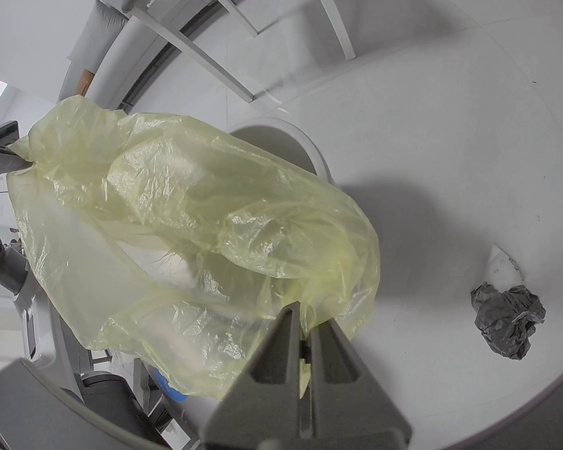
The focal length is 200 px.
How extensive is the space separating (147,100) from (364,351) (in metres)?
1.820

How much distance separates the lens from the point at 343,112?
406 mm

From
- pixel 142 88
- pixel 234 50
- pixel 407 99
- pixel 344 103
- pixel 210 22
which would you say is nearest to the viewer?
pixel 407 99

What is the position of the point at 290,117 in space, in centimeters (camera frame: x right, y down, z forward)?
(2.0, -27.7, 48.5)

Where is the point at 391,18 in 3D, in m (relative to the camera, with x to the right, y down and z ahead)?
(0.291, -0.554, 0.335)

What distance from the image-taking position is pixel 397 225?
1.105 feet

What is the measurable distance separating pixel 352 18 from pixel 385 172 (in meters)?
0.513

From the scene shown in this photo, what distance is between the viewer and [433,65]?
0.948ft

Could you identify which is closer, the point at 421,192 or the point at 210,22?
the point at 421,192

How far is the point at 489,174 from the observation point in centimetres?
24.2

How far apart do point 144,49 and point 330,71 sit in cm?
135.4

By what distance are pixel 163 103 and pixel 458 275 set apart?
145.0 centimetres

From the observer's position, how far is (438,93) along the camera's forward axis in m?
0.289

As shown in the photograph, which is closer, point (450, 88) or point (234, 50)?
point (450, 88)

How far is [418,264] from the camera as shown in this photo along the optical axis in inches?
12.23

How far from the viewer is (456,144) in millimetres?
275

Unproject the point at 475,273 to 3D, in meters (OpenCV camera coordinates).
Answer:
(0.321, 0.094, 0.253)

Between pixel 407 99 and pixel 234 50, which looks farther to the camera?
pixel 234 50

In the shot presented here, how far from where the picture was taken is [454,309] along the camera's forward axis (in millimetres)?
267

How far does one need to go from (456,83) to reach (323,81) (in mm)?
320

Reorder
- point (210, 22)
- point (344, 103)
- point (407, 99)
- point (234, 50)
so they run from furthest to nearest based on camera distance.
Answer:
point (210, 22) → point (234, 50) → point (344, 103) → point (407, 99)

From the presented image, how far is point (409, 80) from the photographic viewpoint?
12.65 inches

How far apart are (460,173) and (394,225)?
157 millimetres
